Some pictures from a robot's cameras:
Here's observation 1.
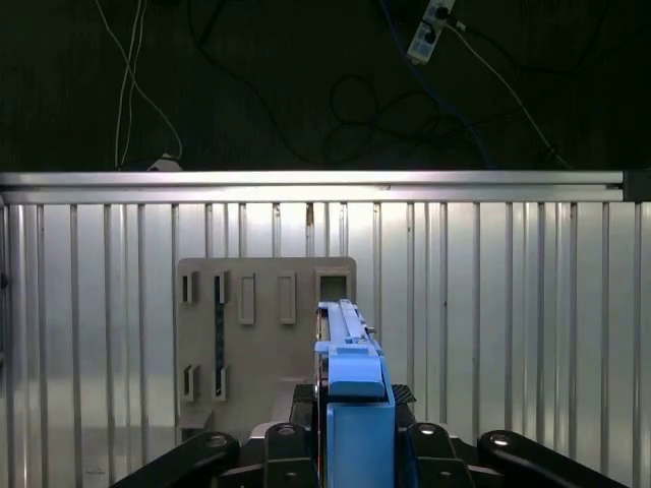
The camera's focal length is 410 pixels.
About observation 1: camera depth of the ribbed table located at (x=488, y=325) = 47.9 centimeters
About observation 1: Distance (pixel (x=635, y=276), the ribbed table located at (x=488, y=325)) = 18.8 centimeters
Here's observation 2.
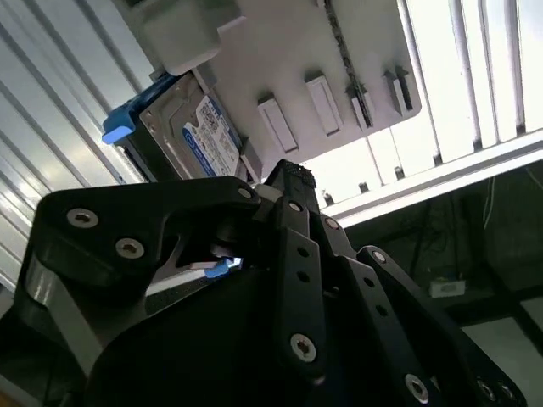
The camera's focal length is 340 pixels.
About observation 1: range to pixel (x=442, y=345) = 47.9 centimeters
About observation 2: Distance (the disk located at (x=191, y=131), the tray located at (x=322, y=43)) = 14.2 centimeters
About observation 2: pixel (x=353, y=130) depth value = 31.9 centimeters
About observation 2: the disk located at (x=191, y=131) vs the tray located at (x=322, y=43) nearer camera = The disk
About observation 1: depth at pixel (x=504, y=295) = 47.9 centimeters
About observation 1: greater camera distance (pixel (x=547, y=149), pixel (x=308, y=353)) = Pixel (x=547, y=149)
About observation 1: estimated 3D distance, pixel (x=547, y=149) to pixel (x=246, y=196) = 118.3 centimeters
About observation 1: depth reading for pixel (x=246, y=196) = 47.3 centimeters
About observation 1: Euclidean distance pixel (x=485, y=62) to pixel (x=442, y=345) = 114.1 centimeters
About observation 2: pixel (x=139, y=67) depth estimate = 30.2 centimeters
